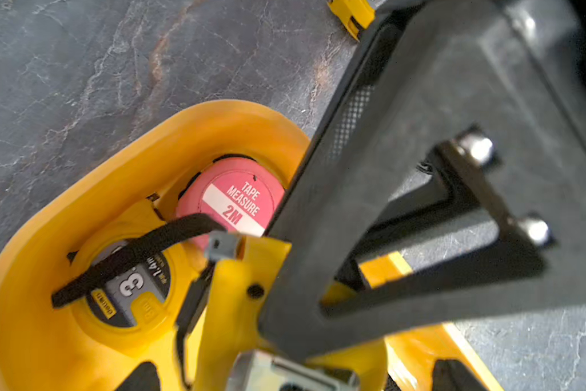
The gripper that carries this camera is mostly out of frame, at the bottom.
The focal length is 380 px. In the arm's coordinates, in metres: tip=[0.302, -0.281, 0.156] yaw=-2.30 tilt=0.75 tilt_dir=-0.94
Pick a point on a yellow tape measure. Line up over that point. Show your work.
Yellow tape measure: pixel (250, 312)
Where the gripper would land: (293, 385)
Offset right in the picture ≈ -0.012 m
Offset up in the picture ≈ 0.016 m
Picture right, in the arm's axes = (cos(yaw), sin(yaw)) = (cos(-2.30), sin(-2.30)) = (-0.666, -0.746)
Picture up, in the arm's axes = (-sin(yaw), cos(yaw)) = (0.746, -0.666)
Move = offset right × picture right + offset up × picture up = -0.012 × (-0.666, -0.746) + 0.016 × (0.746, -0.666) = (0.020, -0.002) m
New position = tip + move = (0.302, -0.281) + (0.020, -0.002) = (0.322, -0.283) m
Distance to move = √(0.020² + (-0.002)²) = 0.02010 m
Already lined up (within 0.02 m)? 0.02010 ≥ 0.02, so no
